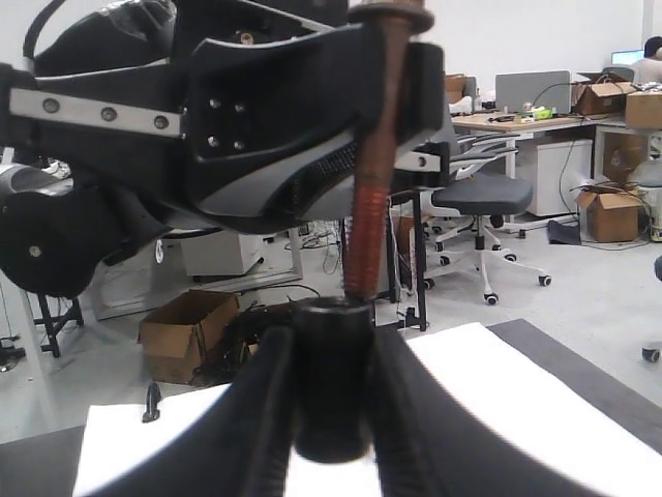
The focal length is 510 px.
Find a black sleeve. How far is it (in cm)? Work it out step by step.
Location: (331, 399)
Opposite edges: (333, 297), (333, 463)
Size in pixels = 463 - 297 = 166 px
Actual size ≈ 3.4 cm
Depth = focal length · actual size / size in pixels = 510 · 3.4 / 166 = 10.4 cm
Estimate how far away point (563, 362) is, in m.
0.711
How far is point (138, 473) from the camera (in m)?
0.065
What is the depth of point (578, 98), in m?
3.528
